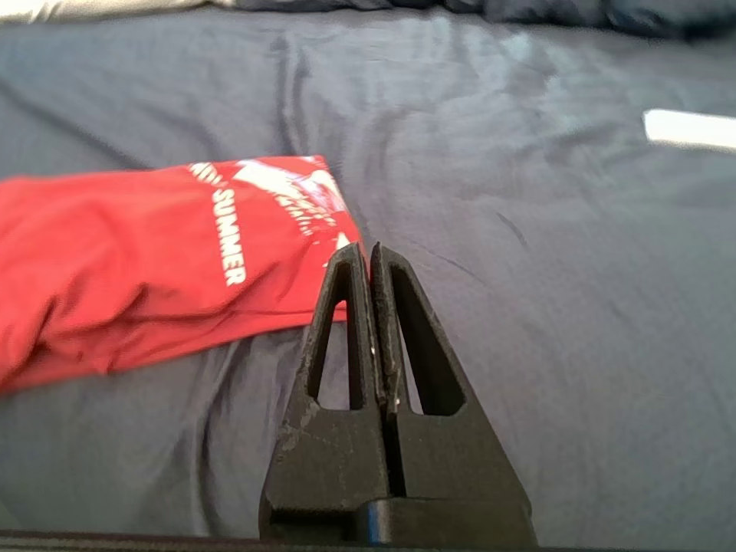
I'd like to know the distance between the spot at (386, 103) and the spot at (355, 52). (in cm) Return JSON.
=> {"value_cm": 19.5}
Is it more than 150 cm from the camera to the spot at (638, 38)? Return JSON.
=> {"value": false}
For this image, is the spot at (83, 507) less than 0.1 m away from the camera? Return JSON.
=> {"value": false}
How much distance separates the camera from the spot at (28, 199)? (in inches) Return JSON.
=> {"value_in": 12.1}
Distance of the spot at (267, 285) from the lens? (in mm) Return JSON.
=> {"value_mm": 275}
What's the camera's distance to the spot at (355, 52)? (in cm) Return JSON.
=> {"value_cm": 70.7}
